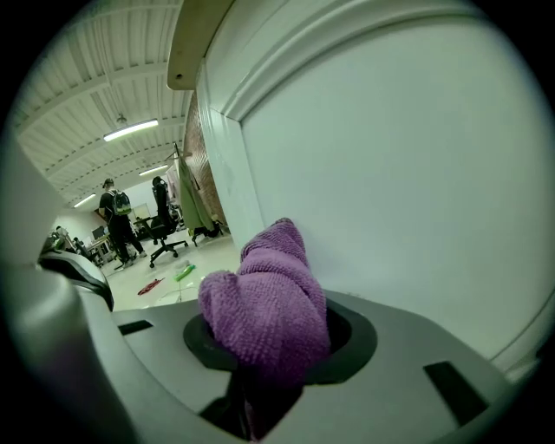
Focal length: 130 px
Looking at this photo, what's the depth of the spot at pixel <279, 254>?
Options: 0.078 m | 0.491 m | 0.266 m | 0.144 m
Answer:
0.078 m
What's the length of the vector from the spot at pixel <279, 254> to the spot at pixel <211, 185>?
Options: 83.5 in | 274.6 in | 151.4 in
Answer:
83.5 in
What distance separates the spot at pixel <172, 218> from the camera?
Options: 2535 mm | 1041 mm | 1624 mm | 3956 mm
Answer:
1624 mm
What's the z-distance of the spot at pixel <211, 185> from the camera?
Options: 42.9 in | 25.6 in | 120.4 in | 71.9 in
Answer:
71.9 in
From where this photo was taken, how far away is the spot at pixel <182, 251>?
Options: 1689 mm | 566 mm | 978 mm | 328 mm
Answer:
1689 mm
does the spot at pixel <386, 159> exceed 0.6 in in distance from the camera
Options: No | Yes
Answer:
Yes
